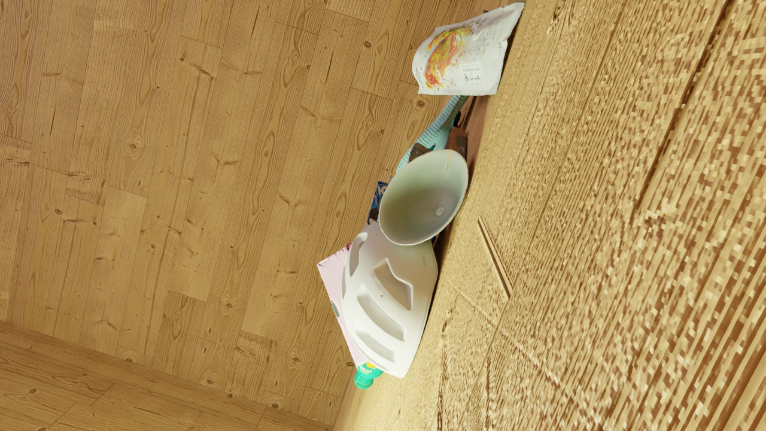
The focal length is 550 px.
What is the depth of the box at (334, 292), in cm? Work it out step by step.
Endpoints: (337, 250), (357, 366)
True span ≈ 23.7 cm
Apparent span = √((357 − 337)² + (366 − 250)²) = 118 px
Distance from the camera = focal length × true span ÷ apparent span = 550 × 23.7 ÷ 118 = 110.5 cm
